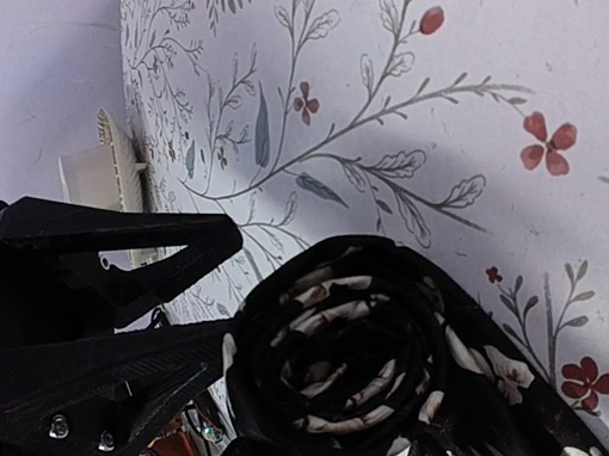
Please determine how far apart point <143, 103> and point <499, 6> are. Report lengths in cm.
Roughly 36.1cm.
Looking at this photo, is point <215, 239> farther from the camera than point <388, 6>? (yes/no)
Yes.
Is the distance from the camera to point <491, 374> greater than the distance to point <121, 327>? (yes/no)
No.
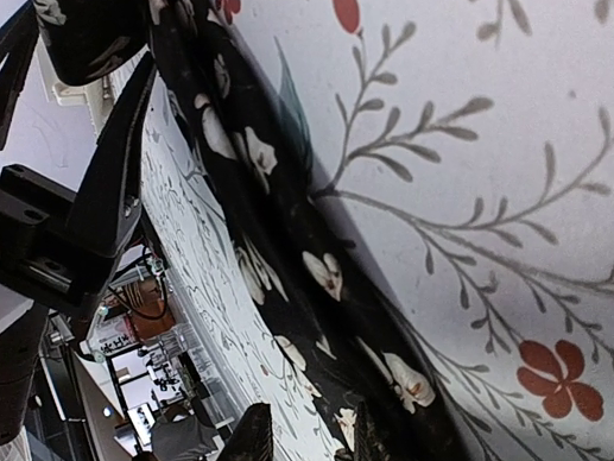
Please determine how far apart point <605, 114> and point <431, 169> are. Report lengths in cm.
Roughly 2.6cm.
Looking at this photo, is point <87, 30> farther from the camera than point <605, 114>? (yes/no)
Yes.
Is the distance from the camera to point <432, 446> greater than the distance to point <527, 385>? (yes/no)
Yes.
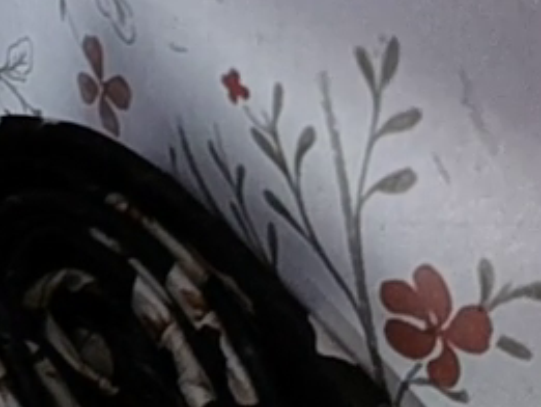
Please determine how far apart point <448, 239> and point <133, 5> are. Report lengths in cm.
Roughly 4.9cm.
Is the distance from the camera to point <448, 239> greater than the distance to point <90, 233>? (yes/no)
No.
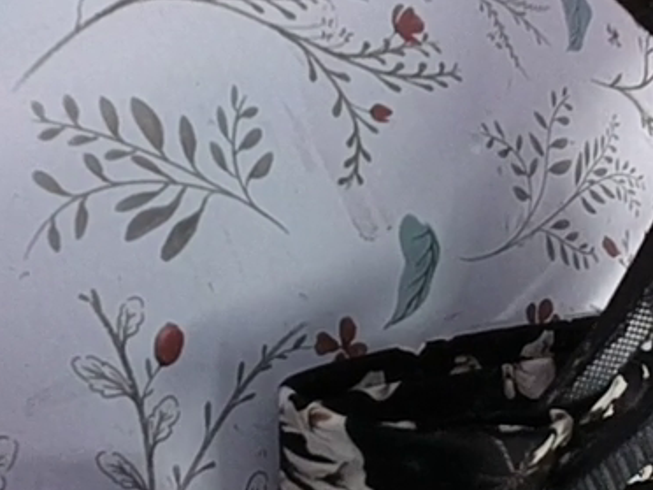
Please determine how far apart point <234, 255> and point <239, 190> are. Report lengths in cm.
Roughly 1.4cm.
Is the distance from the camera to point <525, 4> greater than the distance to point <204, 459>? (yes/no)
Yes.
